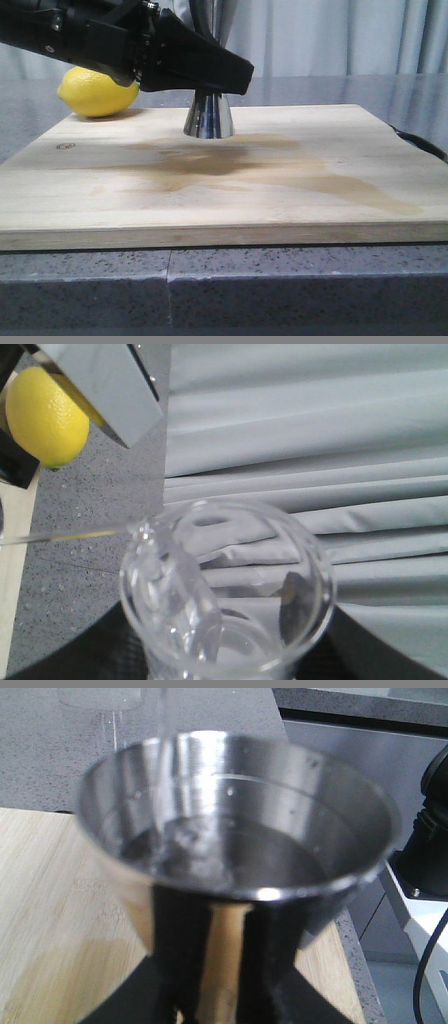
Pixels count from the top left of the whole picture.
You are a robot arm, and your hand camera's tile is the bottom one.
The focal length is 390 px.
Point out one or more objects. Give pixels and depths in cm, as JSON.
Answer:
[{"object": "jigger", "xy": [236, 853], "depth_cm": 11.9}]

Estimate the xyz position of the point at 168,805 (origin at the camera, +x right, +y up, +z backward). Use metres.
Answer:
(-0.016, 0.015, -0.113)

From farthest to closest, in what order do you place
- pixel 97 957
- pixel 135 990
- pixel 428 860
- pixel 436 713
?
pixel 436 713 > pixel 428 860 > pixel 97 957 > pixel 135 990

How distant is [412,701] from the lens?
686mm

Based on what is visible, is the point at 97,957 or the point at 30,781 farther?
the point at 30,781

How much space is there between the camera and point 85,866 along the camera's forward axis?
0.246m

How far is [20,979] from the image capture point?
0.187m

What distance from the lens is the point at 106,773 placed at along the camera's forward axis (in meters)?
0.094

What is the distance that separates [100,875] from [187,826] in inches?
5.62

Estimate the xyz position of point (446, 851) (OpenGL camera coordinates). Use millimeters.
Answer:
(220, 5, -394)

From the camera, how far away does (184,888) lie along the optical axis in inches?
2.23

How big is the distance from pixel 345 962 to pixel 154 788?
0.159m

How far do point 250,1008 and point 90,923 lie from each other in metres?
0.162

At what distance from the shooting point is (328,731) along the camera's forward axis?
2.393 ft

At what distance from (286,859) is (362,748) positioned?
0.714 m

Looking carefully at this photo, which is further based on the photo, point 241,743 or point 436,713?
point 436,713

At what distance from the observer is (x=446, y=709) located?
691 millimetres

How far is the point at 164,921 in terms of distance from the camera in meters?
0.063
